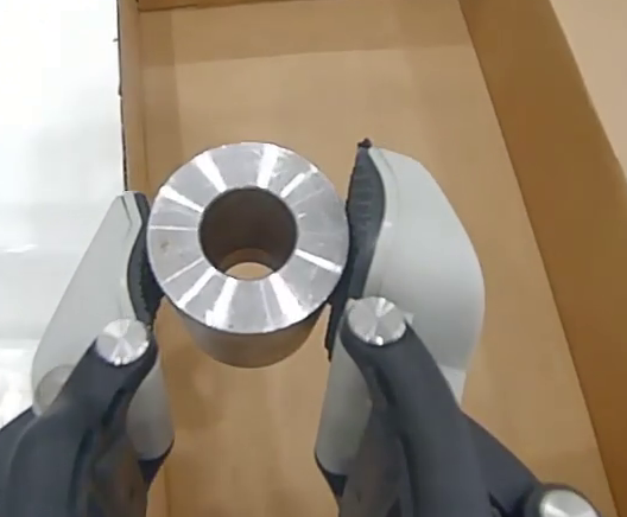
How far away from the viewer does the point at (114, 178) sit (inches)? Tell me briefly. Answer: Looks like 11.4 in.
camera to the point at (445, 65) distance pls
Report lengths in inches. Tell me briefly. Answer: I'd say 13.0 in.
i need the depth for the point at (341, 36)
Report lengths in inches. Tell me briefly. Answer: 12.9 in or so.
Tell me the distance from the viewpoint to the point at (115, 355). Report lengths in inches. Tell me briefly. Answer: Its depth is about 3.4 in.
